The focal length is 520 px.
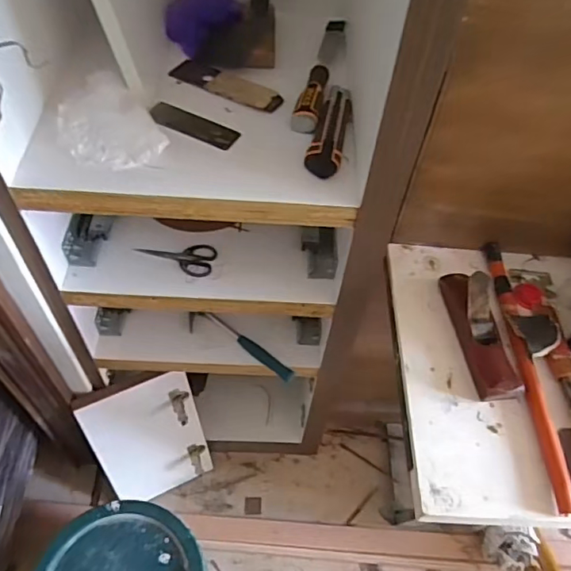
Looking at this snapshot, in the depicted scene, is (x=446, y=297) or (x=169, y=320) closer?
(x=446, y=297)

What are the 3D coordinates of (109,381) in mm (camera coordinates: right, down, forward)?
(-355, 193, 1057)

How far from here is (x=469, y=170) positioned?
722mm

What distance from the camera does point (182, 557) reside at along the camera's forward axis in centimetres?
94.1

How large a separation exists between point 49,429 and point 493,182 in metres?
1.01

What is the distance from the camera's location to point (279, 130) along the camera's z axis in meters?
0.72

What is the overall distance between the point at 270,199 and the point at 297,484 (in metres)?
0.92

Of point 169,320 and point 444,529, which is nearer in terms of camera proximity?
point 169,320

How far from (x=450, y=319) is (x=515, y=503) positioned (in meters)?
0.24

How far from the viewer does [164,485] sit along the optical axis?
4.129 ft

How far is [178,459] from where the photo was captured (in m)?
1.24

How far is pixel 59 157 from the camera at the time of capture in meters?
0.66

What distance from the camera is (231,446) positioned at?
4.473ft

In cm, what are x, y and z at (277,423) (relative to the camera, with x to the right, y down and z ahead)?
(-1.9, 35.4, 133.7)

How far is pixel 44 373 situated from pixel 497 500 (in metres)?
0.76

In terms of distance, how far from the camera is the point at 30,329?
2.736ft

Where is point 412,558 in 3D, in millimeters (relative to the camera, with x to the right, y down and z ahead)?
(300, 644, 1234)

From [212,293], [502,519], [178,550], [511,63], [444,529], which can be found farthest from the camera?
[444,529]

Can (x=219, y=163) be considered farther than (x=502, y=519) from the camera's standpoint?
Yes

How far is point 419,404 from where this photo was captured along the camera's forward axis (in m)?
0.65

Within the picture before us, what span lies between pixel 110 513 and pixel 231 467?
0.40 metres

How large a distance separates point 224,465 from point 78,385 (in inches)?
19.16

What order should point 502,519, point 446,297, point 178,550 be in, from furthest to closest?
point 178,550
point 446,297
point 502,519
